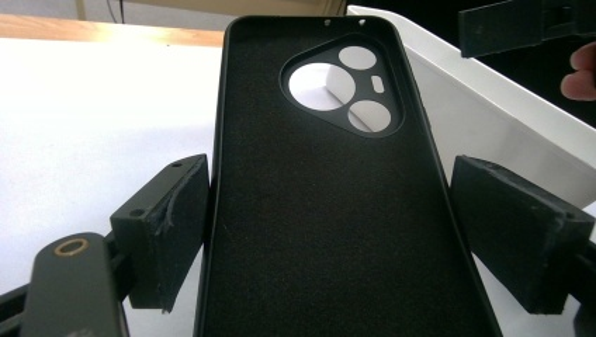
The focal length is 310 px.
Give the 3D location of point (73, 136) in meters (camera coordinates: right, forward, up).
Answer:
(-0.157, 0.211, 0.022)

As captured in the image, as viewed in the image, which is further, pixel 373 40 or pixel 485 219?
pixel 373 40

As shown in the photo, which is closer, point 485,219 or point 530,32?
point 485,219

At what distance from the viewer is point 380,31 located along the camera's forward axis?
0.436ft

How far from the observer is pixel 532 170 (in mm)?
217

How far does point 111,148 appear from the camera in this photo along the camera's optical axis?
8.41 inches

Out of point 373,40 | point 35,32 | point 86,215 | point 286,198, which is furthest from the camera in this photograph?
point 35,32

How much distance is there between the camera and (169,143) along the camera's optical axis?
233 mm

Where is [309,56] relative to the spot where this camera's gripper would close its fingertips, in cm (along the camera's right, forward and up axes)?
(-0.5, 2.1, 5.1)

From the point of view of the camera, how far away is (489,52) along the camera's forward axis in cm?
16.1

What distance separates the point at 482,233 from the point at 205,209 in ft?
0.246

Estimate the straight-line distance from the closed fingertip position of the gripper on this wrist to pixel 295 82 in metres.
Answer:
0.283

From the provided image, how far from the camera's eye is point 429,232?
0.086 metres

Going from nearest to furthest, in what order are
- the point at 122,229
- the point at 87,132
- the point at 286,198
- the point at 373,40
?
the point at 122,229
the point at 286,198
the point at 373,40
the point at 87,132

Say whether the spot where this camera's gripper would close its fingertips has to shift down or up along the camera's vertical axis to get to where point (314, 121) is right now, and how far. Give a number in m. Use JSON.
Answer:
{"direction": "up", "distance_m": 0.019}

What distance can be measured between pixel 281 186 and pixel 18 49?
31.1 centimetres

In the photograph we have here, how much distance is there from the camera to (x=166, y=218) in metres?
0.067

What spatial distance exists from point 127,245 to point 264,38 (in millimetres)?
103

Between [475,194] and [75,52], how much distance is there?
0.348m

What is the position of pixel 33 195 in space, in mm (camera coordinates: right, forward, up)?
(-150, 171, -15)

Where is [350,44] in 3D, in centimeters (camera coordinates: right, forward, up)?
(2.3, 13.5, 5.6)

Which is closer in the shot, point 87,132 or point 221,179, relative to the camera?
point 221,179

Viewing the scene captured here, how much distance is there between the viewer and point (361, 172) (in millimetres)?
97

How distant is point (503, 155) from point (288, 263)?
8.64 inches

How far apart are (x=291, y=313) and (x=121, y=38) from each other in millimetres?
410

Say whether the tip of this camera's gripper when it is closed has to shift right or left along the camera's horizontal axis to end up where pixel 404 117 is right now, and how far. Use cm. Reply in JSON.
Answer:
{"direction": "right", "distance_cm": 2.6}

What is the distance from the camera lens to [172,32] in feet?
1.376
